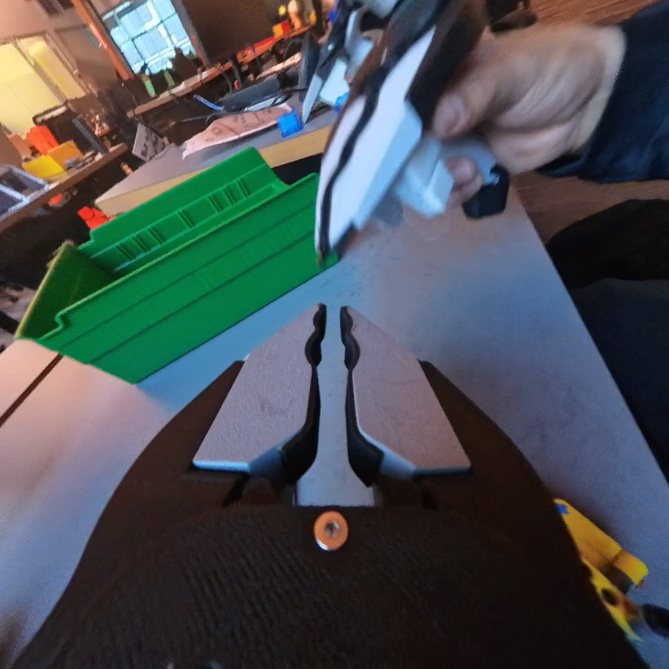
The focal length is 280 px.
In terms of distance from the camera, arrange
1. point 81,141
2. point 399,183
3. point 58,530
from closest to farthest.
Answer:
1. point 399,183
2. point 58,530
3. point 81,141

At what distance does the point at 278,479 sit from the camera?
0.07 m

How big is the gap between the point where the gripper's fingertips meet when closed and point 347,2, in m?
0.49

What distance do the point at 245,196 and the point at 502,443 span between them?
0.45m

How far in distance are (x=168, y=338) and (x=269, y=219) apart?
0.16 m

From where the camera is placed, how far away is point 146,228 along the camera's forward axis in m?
0.38

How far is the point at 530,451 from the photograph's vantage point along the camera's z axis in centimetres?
15.9

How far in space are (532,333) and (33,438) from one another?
19.02 inches

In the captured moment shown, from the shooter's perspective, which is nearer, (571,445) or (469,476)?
(469,476)

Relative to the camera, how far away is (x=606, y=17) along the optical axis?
258.9 centimetres

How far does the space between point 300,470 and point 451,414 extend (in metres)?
0.04

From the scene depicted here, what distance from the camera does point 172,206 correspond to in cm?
38.4

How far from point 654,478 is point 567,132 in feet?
0.65

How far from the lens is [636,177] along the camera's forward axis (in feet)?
0.64

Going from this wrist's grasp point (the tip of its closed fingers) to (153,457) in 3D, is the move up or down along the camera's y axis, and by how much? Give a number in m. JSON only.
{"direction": "down", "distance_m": 0.044}

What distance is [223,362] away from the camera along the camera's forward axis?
0.28 meters

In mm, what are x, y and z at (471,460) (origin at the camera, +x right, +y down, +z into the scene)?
(32, 29, 65)

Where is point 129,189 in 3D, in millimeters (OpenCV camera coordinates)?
(-417, -294, 570)

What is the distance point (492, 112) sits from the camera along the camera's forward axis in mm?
151

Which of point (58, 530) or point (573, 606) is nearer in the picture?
point (573, 606)

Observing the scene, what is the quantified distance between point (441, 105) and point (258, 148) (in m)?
0.42

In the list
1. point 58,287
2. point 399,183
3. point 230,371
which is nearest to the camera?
point 230,371

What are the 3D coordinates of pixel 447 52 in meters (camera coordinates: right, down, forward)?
(0.045, -0.113, 0.113)

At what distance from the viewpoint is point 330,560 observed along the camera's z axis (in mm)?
46

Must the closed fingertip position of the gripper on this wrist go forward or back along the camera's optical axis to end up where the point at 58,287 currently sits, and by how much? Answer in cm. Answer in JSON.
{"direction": "forward", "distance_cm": 14.4}

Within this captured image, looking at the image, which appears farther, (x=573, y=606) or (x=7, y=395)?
(x=7, y=395)

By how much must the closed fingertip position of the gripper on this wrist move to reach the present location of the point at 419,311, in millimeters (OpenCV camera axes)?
(75, -5, 96)
